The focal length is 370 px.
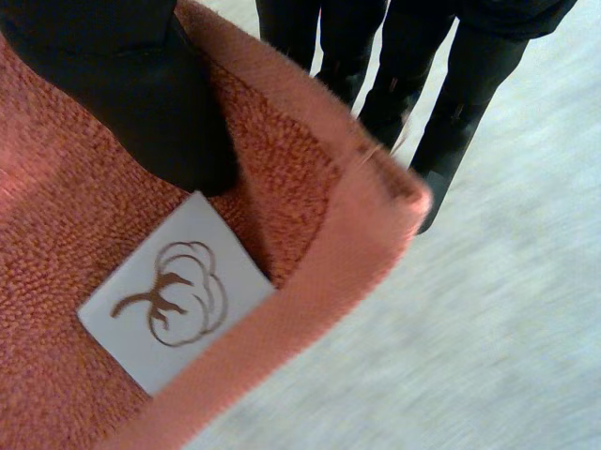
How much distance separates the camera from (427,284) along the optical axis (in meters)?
0.510

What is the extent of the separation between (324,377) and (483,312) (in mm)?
234

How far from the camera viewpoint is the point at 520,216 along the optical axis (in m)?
0.519

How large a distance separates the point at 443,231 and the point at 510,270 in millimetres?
106

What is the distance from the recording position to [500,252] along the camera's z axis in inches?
20.24

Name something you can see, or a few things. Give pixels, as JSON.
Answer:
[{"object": "sewn label", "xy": [174, 300]}]

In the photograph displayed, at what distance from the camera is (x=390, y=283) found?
511 millimetres

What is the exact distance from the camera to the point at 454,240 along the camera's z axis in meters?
0.517

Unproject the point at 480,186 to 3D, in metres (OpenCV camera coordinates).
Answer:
(0.262, -0.051, 0.526)

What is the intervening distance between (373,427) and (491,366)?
18.0cm

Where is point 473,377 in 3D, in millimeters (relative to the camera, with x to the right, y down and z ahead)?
(237, 209, 493)

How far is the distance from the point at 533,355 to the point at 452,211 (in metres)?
0.222

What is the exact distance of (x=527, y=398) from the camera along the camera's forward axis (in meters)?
0.489

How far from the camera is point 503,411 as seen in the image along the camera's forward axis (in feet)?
1.596

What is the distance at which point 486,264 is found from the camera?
0.512 metres
